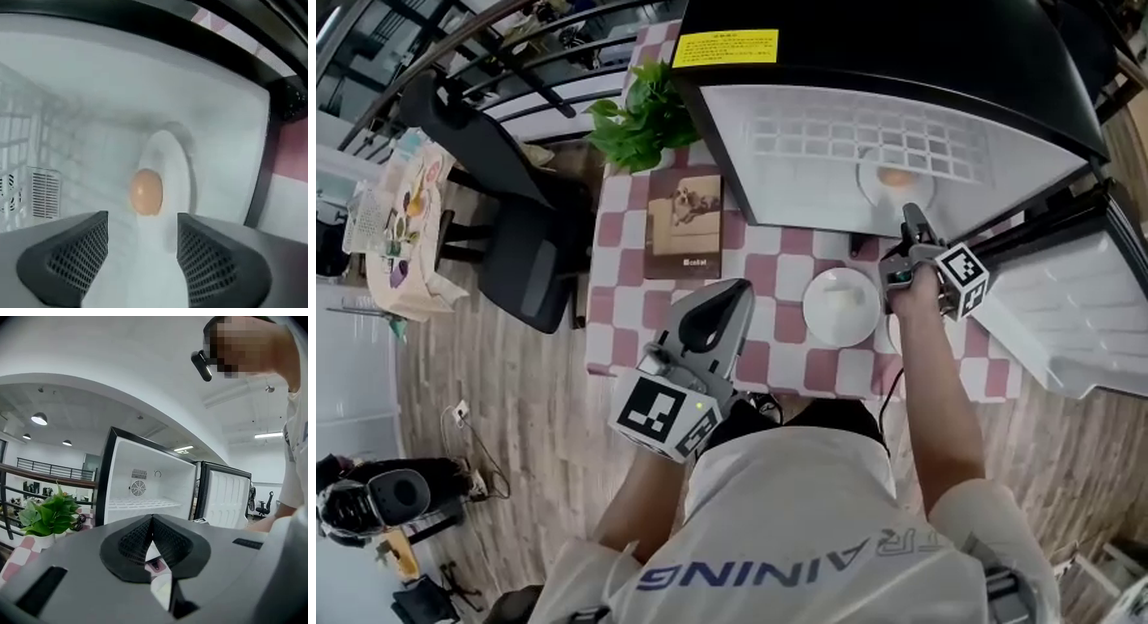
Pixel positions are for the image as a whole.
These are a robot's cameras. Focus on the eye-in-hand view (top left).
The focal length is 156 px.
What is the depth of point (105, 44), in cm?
6.3
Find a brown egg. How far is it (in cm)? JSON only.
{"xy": [145, 191], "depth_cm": 18.5}
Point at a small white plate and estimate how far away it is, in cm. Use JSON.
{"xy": [172, 150], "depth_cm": 17.1}
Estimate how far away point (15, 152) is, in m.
0.181
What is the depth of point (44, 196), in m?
0.252
